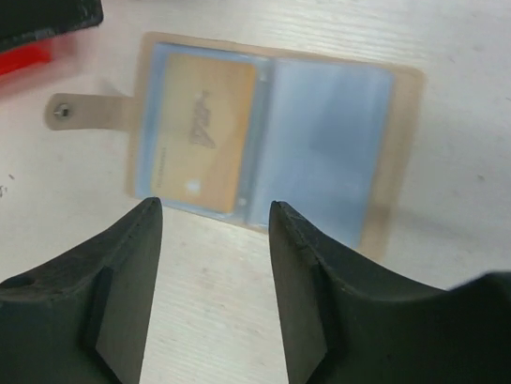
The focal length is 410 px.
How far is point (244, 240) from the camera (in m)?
0.247
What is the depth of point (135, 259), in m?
0.096
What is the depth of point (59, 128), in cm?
28.1
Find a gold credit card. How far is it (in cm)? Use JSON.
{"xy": [209, 84], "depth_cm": 23.7}
